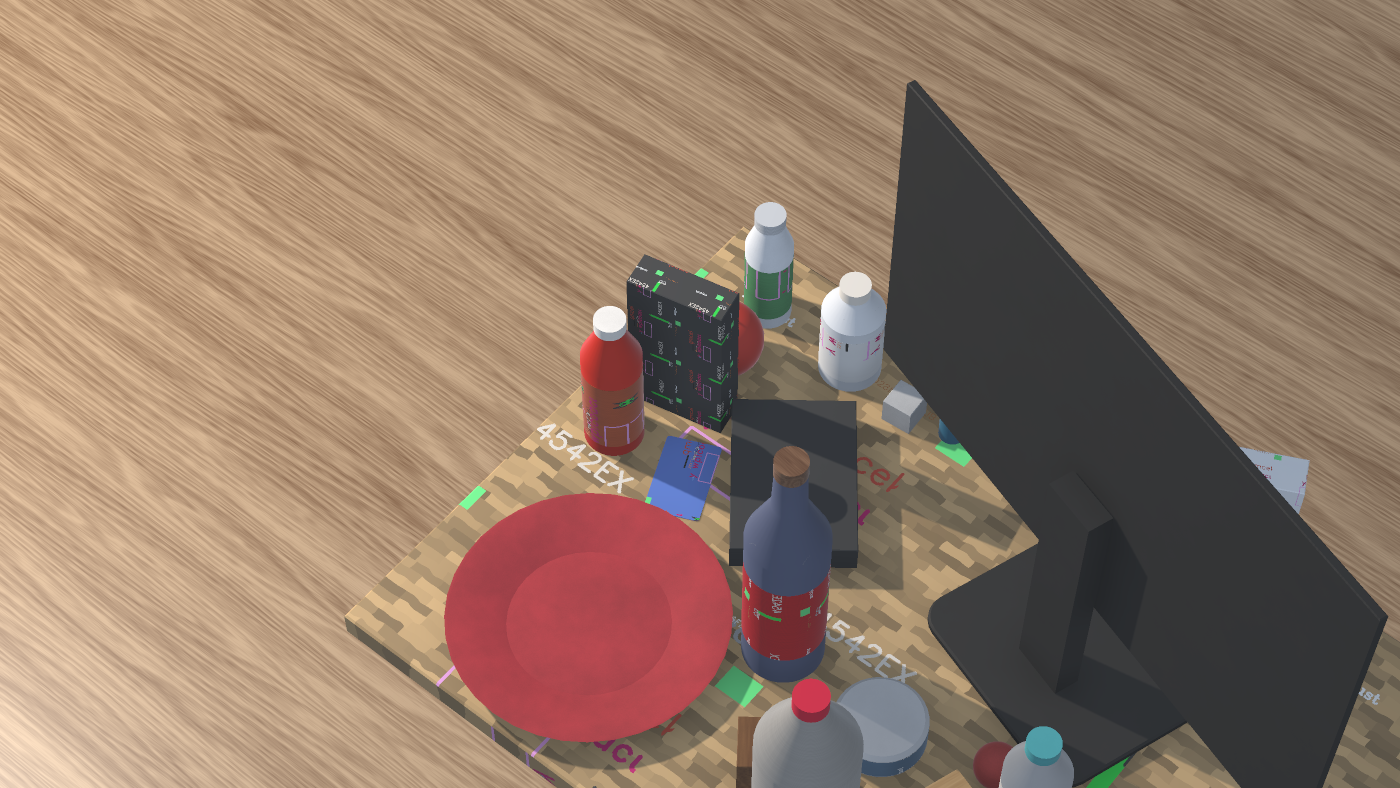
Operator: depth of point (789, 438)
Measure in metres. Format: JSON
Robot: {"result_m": 2.68}
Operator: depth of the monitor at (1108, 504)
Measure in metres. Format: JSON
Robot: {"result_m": 2.34}
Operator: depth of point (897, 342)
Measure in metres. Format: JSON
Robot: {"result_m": 2.58}
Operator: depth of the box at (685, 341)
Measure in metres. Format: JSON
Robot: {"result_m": 2.63}
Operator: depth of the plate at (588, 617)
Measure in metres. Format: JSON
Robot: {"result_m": 2.60}
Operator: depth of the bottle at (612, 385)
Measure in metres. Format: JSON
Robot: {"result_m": 2.62}
